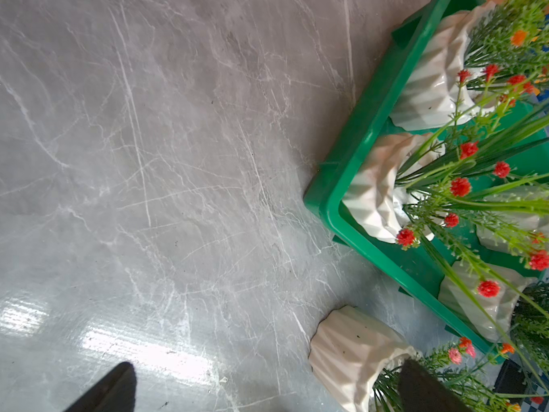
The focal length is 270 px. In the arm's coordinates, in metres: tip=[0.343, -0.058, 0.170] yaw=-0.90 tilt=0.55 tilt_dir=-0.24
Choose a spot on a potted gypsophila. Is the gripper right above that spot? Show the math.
Potted gypsophila: pixel (515, 42)
Where the gripper would land: (191, 260)
Gap right in the picture ≈ 0.173 m
Gap up in the picture ≈ 0.140 m
Picture right, in the arm's axes = (cos(yaw), sin(yaw)) = (cos(-0.90), sin(-0.90)) = (0.622, -0.783)
Picture up, in the arm's axes = (-sin(yaw), cos(yaw)) = (0.783, 0.622)
Move = gap right * picture right + gap up * picture up = 0.173 * (0.622, -0.783) + 0.140 * (0.783, 0.622) = (0.217, -0.048) m
Target = tip + move = (0.343, -0.058) + (0.217, -0.048) = (0.560, -0.106) m
Length of the move = sqrt(0.217^2 + (-0.048)^2) = 0.222 m
Lined up (within 0.02 m)? 0.222 >= 0.02, so no
